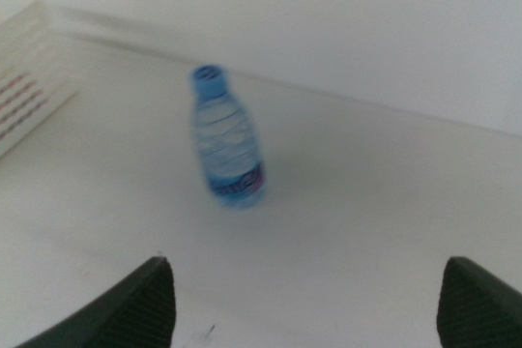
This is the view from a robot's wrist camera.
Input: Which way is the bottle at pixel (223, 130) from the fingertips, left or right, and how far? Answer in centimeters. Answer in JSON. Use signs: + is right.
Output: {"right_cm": -6.4}
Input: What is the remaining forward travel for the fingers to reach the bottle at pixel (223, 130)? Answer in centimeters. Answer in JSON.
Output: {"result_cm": 29.8}
